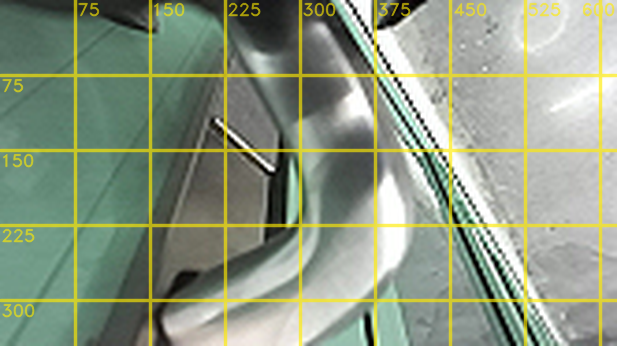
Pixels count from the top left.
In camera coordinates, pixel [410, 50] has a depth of one hundred eight centimetres.
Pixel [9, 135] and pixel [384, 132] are eleven centimetres apart.
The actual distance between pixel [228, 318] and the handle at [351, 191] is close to four centimetres.
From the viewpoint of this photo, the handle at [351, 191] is seven centimetres away.
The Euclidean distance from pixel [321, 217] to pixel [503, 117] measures one hundred forty centimetres.
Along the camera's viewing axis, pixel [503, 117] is one hundred twenty-five centimetres out.
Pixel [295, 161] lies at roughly eight centimetres from the camera.
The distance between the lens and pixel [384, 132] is eight centimetres.
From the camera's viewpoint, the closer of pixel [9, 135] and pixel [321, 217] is pixel [321, 217].
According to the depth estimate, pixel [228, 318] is eight centimetres from the camera.
